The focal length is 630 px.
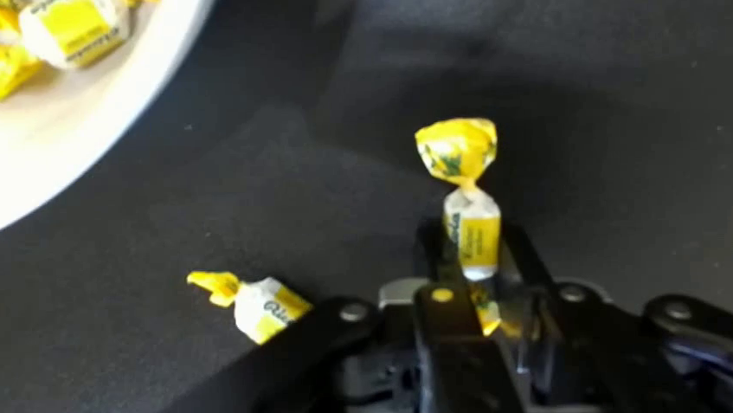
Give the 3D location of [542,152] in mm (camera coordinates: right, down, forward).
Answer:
(47, -14, 171)

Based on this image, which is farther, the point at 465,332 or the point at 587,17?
the point at 587,17

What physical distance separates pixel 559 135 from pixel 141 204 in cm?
12.0

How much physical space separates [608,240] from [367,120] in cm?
7.4

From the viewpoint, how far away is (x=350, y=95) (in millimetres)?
172

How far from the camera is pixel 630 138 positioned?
0.550 feet

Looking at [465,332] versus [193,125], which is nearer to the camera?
[465,332]

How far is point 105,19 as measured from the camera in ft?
0.489

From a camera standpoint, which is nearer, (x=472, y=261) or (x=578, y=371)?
(x=578, y=371)

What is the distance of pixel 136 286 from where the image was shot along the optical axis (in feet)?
0.633

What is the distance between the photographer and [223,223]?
185 millimetres

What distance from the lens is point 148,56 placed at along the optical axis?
0.321 feet

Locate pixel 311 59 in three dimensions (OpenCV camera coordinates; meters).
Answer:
(-0.015, -0.039, 0.171)

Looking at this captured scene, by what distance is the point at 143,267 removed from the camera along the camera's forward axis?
0.191 meters

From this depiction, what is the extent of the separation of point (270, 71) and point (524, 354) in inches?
3.85

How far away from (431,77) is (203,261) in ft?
0.280

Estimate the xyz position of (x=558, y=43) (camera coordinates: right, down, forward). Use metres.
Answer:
(0.049, -0.042, 0.164)

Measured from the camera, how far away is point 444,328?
11.4 cm

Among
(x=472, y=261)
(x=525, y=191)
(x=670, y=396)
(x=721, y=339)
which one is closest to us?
(x=670, y=396)

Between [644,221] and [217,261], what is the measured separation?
12.1 cm

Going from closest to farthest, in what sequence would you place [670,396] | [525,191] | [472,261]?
[670,396] < [472,261] < [525,191]

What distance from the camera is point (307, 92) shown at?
0.567 ft

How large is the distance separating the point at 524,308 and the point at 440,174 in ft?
0.124
